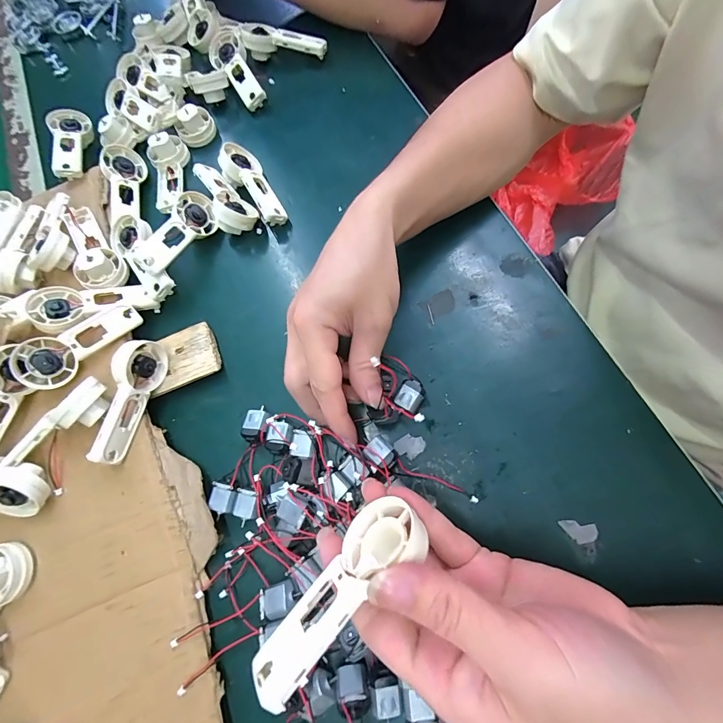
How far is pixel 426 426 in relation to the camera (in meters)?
0.28

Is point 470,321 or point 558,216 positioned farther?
point 558,216

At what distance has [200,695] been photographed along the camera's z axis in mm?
234

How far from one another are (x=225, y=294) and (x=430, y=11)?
379 millimetres

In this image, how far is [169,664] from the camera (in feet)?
0.79

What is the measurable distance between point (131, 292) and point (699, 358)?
1.549 feet

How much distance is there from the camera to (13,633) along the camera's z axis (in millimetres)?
261

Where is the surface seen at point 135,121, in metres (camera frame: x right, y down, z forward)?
(-0.237, -0.252, 0.394)

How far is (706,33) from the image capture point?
0.22m

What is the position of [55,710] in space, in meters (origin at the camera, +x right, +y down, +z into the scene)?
(-0.200, 0.229, 0.245)

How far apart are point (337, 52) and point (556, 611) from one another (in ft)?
1.72

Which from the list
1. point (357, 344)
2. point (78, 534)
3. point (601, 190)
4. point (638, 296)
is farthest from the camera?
point (601, 190)

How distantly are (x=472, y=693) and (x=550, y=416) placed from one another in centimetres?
18.7

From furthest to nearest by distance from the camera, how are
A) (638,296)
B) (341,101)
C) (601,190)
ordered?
(601,190), (341,101), (638,296)

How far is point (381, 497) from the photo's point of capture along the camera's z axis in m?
0.19

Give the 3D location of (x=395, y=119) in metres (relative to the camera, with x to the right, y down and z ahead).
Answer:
(0.035, -0.245, 0.378)

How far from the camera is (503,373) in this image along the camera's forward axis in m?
0.29

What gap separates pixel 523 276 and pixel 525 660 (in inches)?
10.36

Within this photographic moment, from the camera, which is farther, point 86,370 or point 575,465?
point 86,370

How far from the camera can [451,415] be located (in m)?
0.28

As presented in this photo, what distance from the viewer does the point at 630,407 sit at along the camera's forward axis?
0.883ft

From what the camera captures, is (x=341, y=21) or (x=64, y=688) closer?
(x=64, y=688)

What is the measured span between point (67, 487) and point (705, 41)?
0.51 metres
